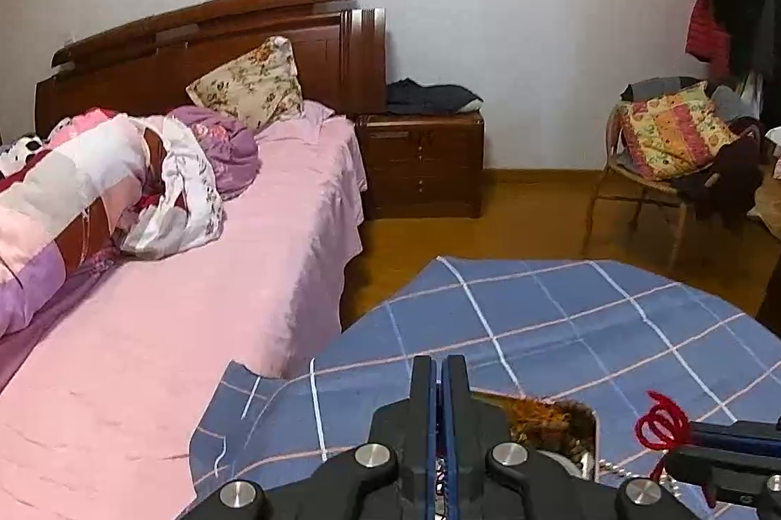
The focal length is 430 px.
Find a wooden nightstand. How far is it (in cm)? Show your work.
Pixel: (422, 160)
Edges: (419, 115), (419, 216)
Apparent size = 216 - 115 = 101 px
Physical size ≈ 43.9 cm
Distance = focal length * physical size / apparent size = 430 * 43.9 / 101 = 186.9 cm
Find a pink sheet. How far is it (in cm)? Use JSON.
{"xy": [82, 446], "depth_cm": 41.1}
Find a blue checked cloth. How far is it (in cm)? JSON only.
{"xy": [602, 335], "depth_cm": 43.3}
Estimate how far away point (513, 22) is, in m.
1.851
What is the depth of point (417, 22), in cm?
182.4
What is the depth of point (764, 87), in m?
1.396
